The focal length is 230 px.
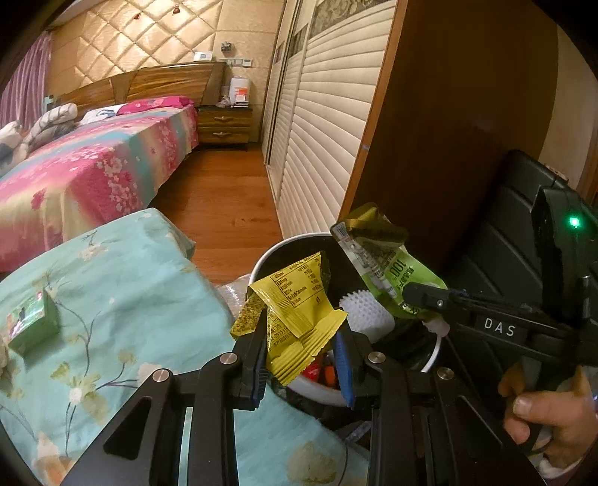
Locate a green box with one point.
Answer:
(32,318)

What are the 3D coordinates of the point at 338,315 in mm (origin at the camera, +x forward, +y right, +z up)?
(110, 17, -28)

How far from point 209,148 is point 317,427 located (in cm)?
222.9

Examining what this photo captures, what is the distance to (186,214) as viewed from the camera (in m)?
1.097

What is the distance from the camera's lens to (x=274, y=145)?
4.695 feet

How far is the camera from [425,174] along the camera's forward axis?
1.154ft

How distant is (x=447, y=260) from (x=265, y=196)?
1081 mm

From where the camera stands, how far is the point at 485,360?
37.3cm

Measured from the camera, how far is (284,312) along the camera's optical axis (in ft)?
0.333

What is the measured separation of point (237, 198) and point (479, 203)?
1192mm

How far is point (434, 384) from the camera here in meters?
0.062

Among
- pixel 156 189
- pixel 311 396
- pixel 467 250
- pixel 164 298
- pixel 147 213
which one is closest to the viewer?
pixel 311 396

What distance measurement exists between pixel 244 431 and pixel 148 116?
5.252 feet

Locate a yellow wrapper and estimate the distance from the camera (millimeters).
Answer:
(295, 318), 103 millimeters

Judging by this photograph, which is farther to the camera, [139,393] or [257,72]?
[257,72]

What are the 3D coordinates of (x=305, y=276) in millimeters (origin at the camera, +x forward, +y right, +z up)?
(118, 1, -9)

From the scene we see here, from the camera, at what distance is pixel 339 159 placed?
0.512 metres

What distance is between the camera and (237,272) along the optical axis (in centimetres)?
89.0

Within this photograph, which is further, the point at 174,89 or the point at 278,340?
the point at 174,89

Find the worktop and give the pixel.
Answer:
[112, 277]
